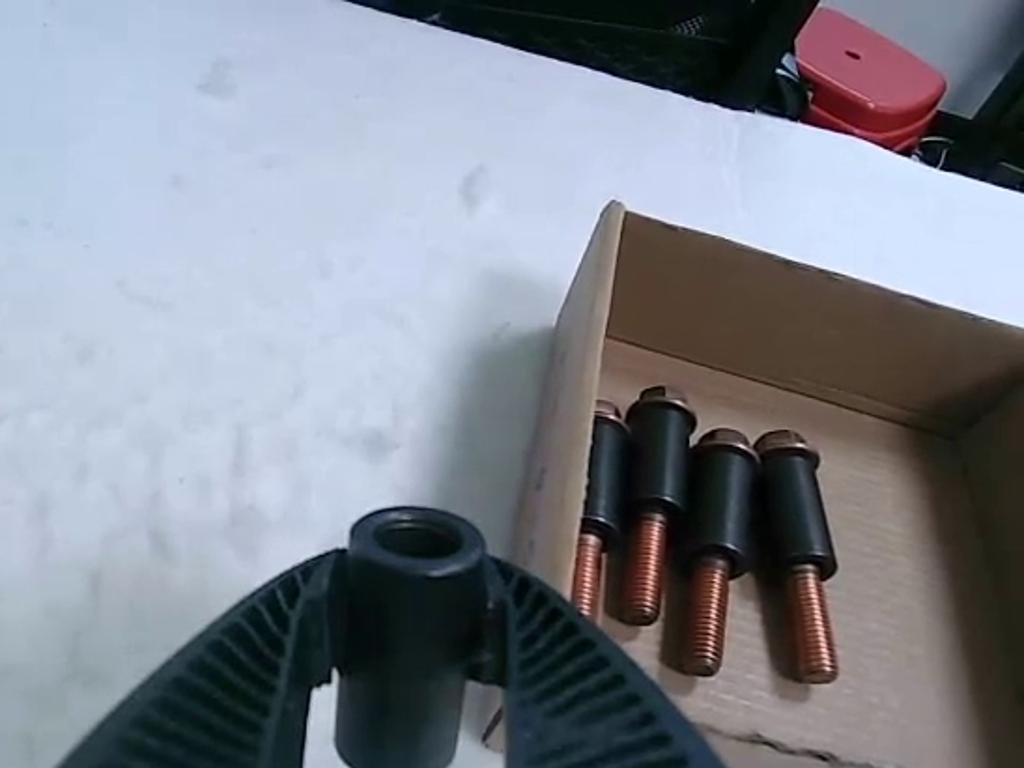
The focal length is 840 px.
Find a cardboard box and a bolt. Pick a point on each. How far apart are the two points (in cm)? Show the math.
Cardboard box: pixel (894, 372), depth ≈ 27.4 cm
Bolt: pixel (802, 540), depth ≈ 23.0 cm
Difference across the image ≈ 6.9 cm
Depth difference = 27.4 − 23.0 = 4.4 cm
Distance = √(difference across the image² + depth difference²) = √(6.9² + 4.4²) = 8.2 cm
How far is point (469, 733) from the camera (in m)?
0.195
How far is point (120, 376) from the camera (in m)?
0.239
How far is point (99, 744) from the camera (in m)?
0.089
